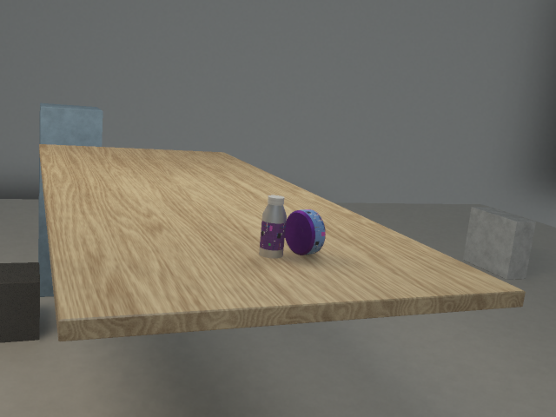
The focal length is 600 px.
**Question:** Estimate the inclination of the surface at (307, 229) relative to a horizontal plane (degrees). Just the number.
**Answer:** 89

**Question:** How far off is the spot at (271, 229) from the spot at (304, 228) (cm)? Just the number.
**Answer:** 6.6

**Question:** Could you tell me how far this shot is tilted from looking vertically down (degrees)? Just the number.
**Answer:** 78

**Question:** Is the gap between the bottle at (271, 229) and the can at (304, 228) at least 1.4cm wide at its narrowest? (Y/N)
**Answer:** Y

